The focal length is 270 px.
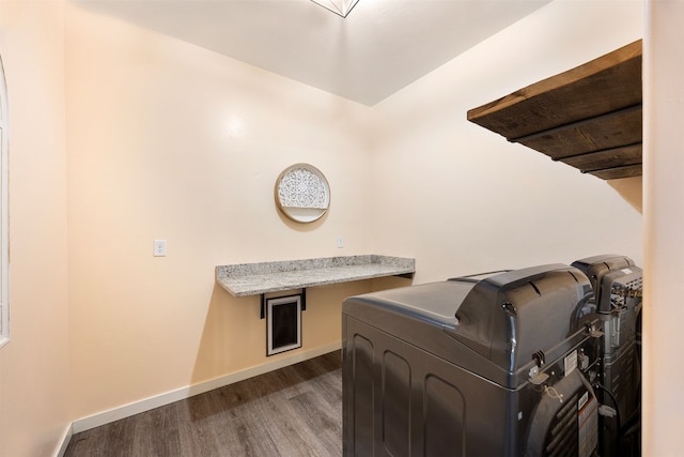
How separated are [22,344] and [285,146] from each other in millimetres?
1963

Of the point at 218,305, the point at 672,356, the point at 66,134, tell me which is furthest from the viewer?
the point at 218,305

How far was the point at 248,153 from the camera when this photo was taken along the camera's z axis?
226 cm

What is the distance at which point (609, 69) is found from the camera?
51 cm

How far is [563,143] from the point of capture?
0.91 metres

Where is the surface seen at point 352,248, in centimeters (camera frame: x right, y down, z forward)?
(11, 21, 287)

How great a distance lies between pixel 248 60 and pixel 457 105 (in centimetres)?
173

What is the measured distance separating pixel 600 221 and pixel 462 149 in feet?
3.23

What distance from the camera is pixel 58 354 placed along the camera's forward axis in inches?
57.3

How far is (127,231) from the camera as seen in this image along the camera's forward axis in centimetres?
180

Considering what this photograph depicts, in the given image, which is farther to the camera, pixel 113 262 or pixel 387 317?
pixel 113 262

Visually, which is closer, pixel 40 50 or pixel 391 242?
pixel 40 50

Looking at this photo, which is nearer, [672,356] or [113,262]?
[672,356]

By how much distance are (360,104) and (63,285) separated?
9.22ft

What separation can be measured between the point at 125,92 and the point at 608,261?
2752 millimetres

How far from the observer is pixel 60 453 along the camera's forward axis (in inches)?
57.3

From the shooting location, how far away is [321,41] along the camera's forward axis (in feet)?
6.63

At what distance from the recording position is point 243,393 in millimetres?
2043

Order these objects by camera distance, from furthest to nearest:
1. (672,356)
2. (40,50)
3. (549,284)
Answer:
(40,50) → (549,284) → (672,356)

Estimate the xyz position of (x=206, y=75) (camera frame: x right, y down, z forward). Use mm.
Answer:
(-1033, -1168, 2096)

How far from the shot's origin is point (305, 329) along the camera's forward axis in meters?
2.55

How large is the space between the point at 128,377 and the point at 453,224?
8.37 ft

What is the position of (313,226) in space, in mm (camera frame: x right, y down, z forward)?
(-271, -20, 2621)
